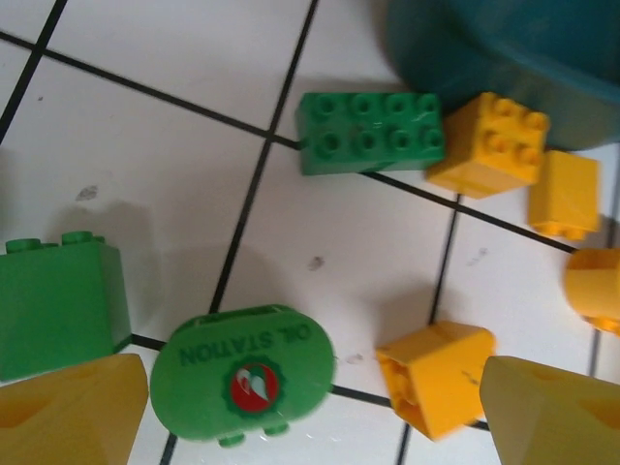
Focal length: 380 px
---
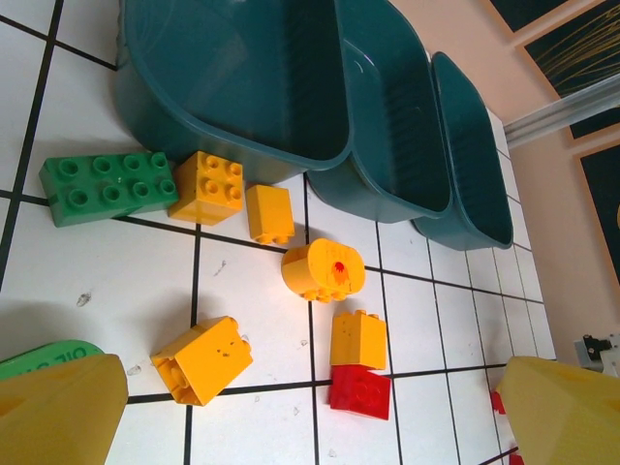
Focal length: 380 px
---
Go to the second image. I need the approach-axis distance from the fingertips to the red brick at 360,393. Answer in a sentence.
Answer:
The remaining forward travel before the fingers are even with the red brick at 360,393 is 13.7 cm.
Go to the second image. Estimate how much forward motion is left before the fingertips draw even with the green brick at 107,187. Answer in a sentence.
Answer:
The approach depth from the fingertips to the green brick at 107,187 is about 12.0 cm.
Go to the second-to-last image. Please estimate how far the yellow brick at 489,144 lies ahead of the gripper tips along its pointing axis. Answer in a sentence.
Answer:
Looking down the gripper's axis, the fingertips are behind the yellow brick at 489,144 by 8.6 cm.
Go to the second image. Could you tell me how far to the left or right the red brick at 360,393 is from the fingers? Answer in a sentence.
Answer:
The sideways correction needed to align the end effector with the red brick at 360,393 is 3.7 cm right.
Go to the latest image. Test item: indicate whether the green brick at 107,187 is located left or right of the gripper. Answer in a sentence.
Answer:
Relative to my fingers, the green brick at 107,187 is on my left.
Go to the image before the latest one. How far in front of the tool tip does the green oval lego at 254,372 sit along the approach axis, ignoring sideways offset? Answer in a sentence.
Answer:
The forward distance from the fingertips along the gripper's pointing direction to the green oval lego at 254,372 is 2.6 cm.
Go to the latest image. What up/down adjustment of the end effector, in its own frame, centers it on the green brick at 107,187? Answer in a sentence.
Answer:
According to the wrist camera, the green brick at 107,187 sits relative to the claw's center line at 0.6 cm up.
